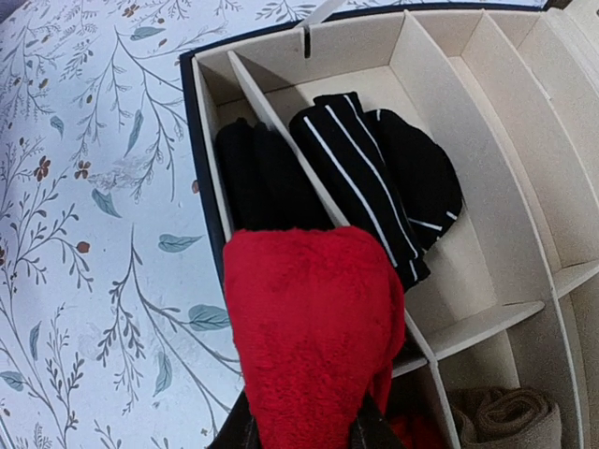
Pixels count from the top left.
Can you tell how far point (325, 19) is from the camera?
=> Estimated at 138mm.
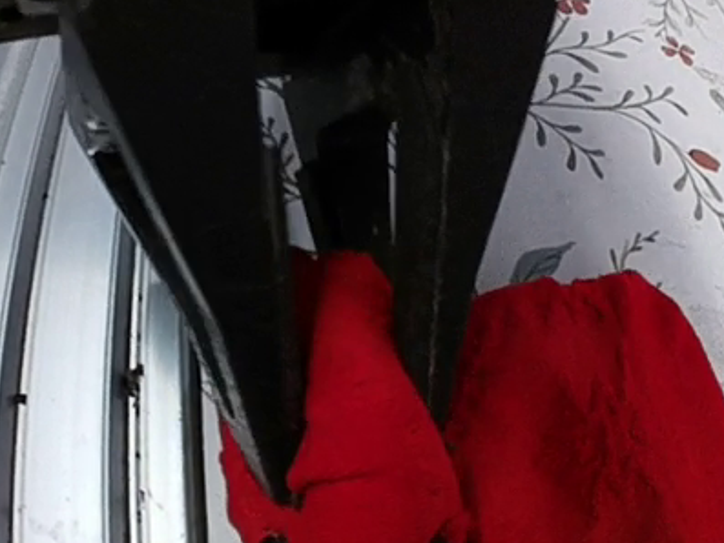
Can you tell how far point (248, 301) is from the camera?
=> Estimated at 74mm.
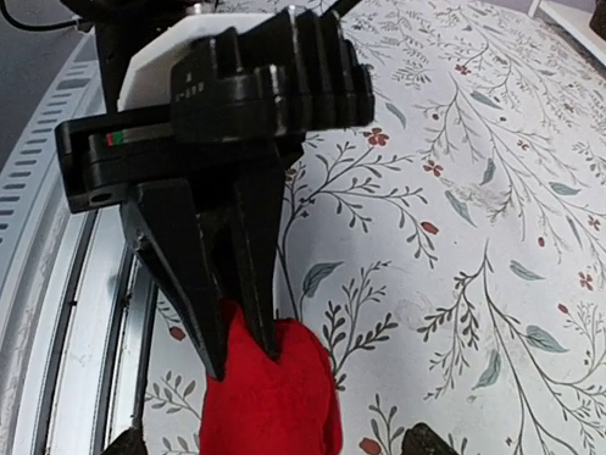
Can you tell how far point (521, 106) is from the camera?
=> Estimated at 348mm.
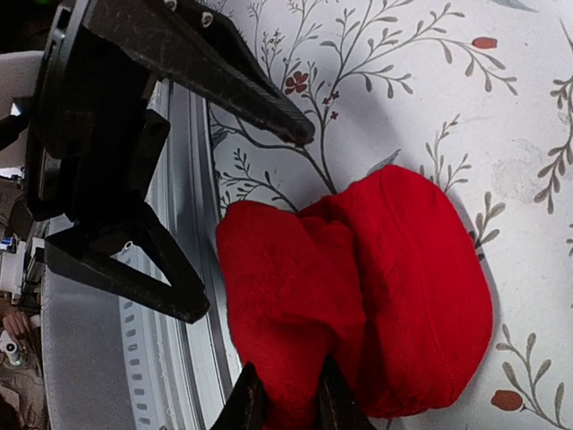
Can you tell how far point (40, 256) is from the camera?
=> Estimated at 447mm.
